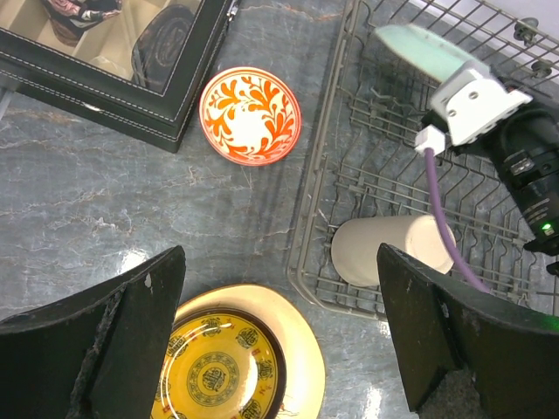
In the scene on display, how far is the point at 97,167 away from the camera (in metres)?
0.374

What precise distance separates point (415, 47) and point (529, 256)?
1.323 feet

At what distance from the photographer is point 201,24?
13.99 inches

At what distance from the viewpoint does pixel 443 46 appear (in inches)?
14.13

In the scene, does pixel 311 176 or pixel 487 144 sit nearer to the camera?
pixel 487 144

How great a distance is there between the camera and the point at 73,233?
14.08 inches

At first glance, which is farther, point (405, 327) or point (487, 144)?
point (487, 144)

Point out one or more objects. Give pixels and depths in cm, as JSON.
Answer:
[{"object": "small red-orange bowl", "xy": [251, 115], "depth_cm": 42.1}, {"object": "beige cup", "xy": [365, 248], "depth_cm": 37.0}]

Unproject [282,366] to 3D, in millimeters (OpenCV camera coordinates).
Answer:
(-2, 174, 382)

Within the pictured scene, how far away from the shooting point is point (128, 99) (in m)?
0.321

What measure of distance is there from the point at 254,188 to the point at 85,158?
19.1 centimetres

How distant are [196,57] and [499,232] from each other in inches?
19.89

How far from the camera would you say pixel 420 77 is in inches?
21.00

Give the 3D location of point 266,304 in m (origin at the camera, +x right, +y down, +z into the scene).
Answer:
(-0.020, 0.106, 0.386)

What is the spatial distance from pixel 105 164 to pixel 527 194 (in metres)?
0.419

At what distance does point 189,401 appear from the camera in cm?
35.3

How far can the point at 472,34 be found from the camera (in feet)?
1.909

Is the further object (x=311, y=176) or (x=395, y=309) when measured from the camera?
(x=311, y=176)
